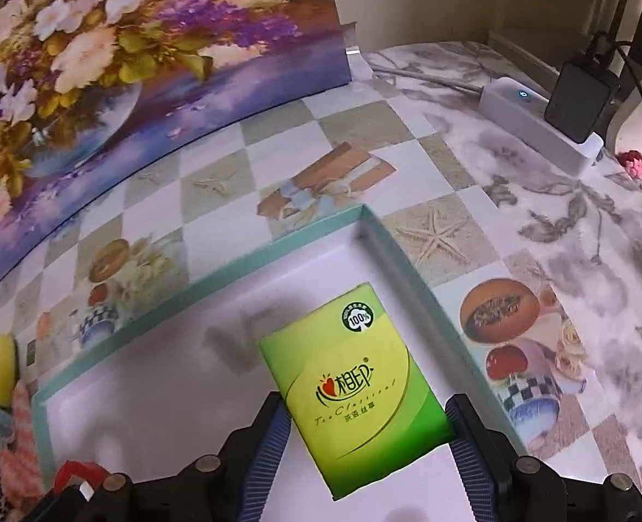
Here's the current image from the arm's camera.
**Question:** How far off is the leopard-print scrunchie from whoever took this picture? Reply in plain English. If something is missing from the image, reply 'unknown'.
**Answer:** unknown

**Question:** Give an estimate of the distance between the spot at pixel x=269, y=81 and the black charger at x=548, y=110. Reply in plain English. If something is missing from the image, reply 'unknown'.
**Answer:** In the real scene, the spot at pixel x=269, y=81 and the black charger at x=548, y=110 are separated by 25.2 cm, point to point.

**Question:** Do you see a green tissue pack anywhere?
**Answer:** yes

